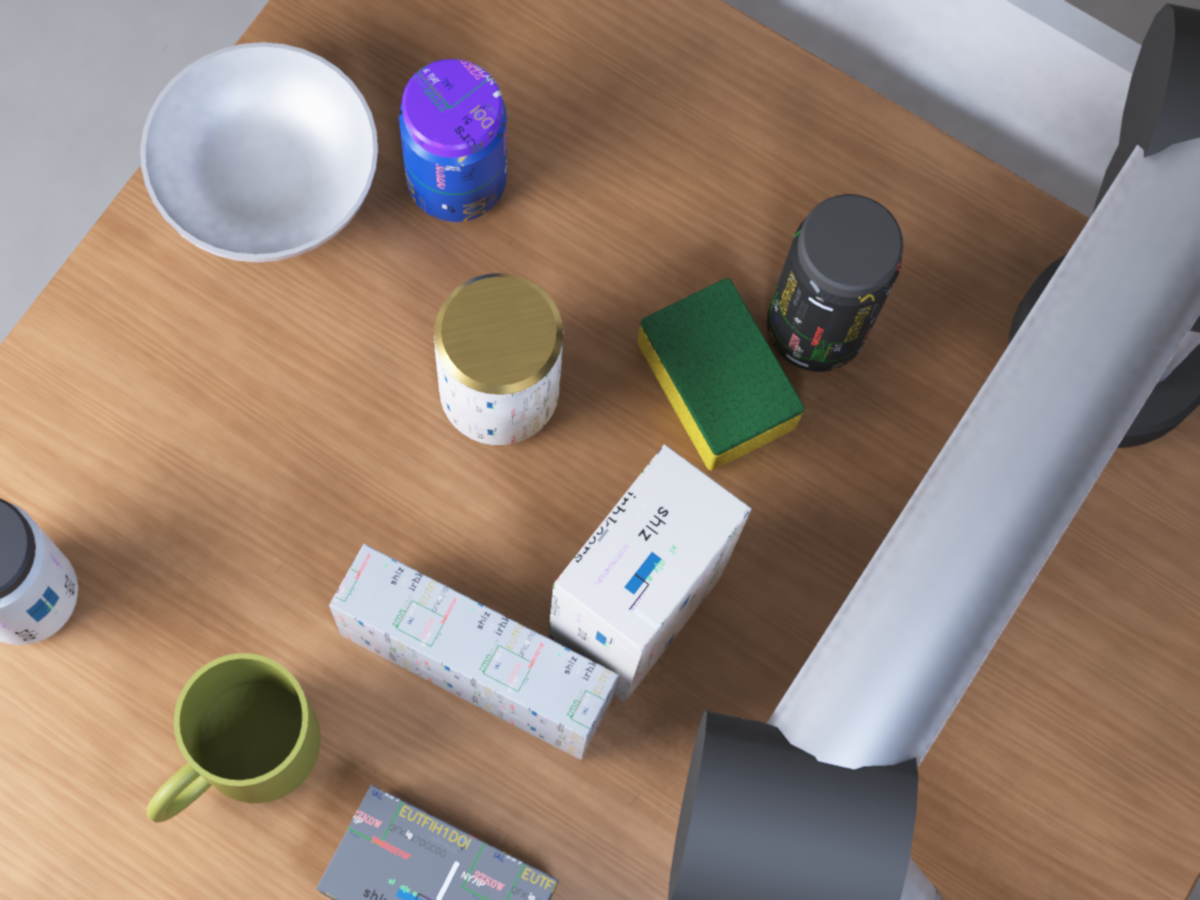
Depth of the sponge located at (719,373) from the viewer? Round it. Reply in plain English. Answer: Close to 1.3 metres.
What distance separates the mug located at (240,735) from the camera? Round it. Reply in plain English. Answer: Roughly 1.2 metres.
Distance of the bowl located at (259,152) from the lens? Round it. Reply in plain English. Answer: It's roughly 1.3 metres from the lens.
Which is closer: the point at (264,858), the point at (245,21)? Reply in plain English. Answer: The point at (264,858) is closer to the camera.
From the camera, how far is the can located at (499,358)? Round it. Reply in plain English. Answer: The depth is 1.2 metres.
